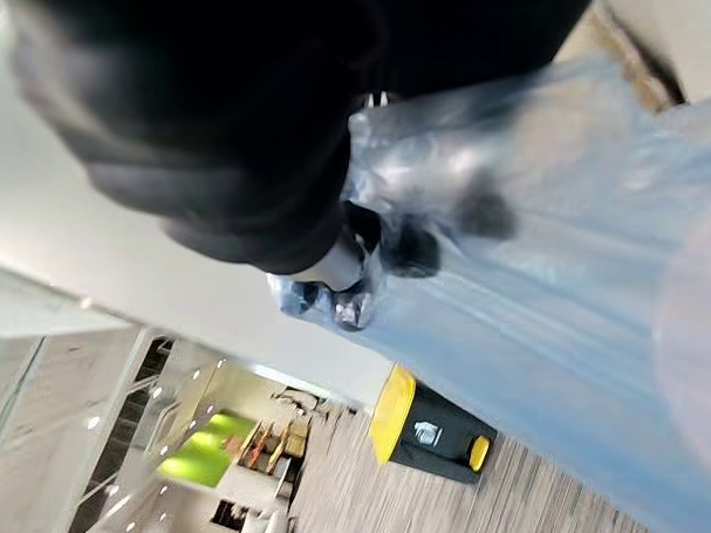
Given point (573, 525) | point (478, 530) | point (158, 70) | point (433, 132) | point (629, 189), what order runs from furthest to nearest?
point (478, 530), point (573, 525), point (629, 189), point (433, 132), point (158, 70)

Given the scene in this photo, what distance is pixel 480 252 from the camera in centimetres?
11.4

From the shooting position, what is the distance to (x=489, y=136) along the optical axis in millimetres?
95

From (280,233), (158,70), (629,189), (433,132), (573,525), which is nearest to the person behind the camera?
(158,70)

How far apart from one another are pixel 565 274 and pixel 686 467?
10.1 cm

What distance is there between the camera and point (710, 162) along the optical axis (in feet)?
0.44

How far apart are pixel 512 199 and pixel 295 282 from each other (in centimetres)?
6.6

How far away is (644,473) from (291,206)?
19.9 centimetres

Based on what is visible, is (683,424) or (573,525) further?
(573,525)

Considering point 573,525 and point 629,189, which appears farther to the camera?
point 573,525

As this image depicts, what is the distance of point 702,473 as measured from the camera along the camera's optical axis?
0.15 metres

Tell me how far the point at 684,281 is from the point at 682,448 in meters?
0.07

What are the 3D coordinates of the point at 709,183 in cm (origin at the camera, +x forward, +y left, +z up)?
(13.5, -12.1, 2.8)

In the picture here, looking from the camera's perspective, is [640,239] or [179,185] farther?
[640,239]

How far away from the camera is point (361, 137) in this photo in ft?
0.35

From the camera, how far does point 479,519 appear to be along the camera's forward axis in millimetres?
1081

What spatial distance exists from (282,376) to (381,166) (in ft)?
5.27

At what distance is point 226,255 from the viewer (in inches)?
3.03

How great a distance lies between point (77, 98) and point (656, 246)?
172mm

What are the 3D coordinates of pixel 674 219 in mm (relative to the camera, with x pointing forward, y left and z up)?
(139, -113, 16)

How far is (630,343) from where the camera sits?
0.15m

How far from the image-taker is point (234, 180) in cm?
5.5

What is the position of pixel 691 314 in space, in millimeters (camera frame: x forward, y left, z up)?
(142, -123, -18)
